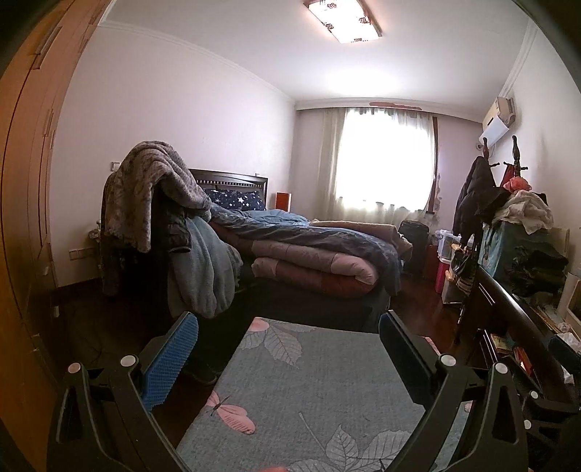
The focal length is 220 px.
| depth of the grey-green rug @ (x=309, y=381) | 17 inches |
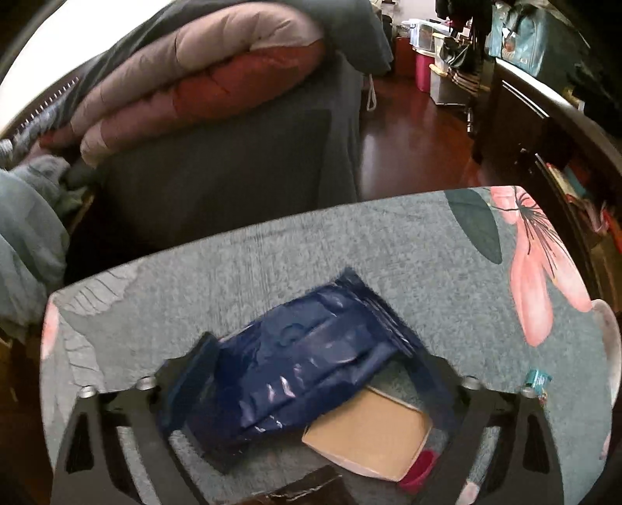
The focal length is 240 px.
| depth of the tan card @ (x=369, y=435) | 3 inches |
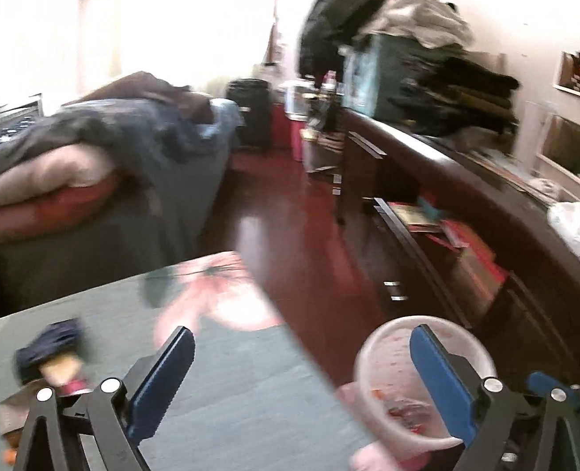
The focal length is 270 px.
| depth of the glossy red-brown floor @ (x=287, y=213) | 64 inches |
